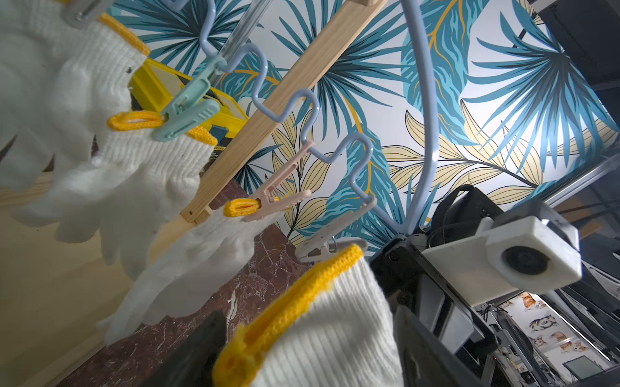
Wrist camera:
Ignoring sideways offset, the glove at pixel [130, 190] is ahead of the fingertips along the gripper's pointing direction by twelve centimetres.
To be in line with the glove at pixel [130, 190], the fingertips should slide seventeen centimetres to the left.
